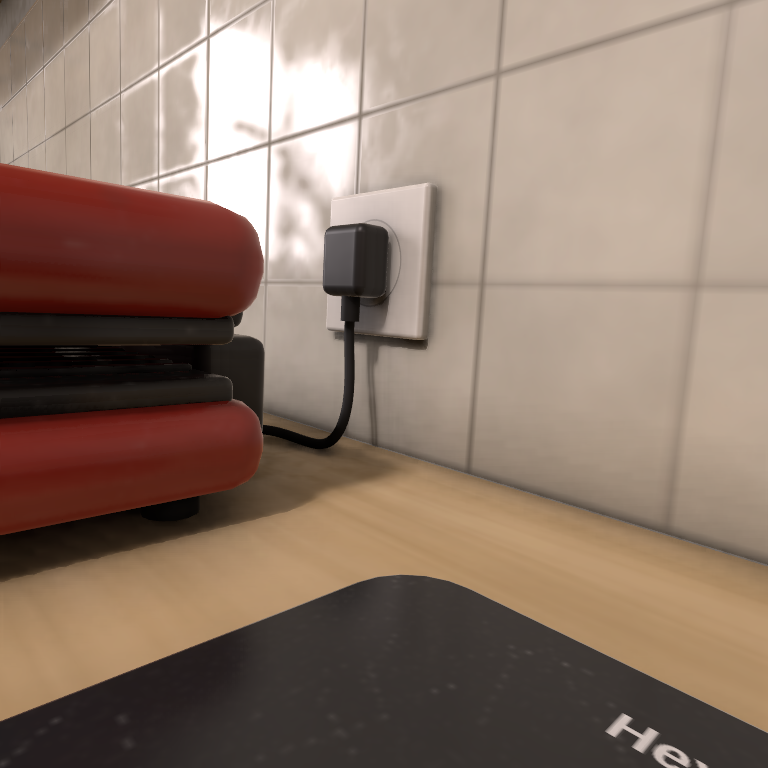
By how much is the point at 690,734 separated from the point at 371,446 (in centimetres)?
26.4

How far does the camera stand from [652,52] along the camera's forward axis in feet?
0.739

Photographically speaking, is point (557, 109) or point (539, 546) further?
point (557, 109)

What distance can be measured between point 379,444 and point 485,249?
0.134 metres

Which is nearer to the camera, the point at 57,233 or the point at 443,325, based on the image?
the point at 57,233

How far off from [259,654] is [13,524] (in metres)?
0.102

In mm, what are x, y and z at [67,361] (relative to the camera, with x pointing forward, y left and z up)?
(214, 118, 8)

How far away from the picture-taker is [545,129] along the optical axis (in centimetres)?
26.0

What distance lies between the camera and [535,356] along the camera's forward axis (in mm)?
270

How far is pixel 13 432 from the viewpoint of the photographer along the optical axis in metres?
0.164

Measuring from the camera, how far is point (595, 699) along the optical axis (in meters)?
0.100

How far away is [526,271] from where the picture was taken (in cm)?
27.1

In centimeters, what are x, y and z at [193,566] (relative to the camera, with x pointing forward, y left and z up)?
(18.1, 6.0, -5.8)

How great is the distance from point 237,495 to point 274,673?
153 mm

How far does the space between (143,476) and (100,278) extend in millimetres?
64

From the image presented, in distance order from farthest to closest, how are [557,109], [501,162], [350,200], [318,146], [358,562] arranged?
1. [318,146]
2. [350,200]
3. [501,162]
4. [557,109]
5. [358,562]

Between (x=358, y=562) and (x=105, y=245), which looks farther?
(x=358, y=562)

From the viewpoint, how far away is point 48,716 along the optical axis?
0.089 m

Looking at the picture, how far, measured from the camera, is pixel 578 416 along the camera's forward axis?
25.6 centimetres

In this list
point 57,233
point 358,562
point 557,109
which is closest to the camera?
point 57,233

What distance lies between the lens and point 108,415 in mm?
185

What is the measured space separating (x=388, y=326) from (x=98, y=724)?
0.259m

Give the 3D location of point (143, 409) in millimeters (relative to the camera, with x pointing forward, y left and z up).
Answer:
(195, 82, -9)
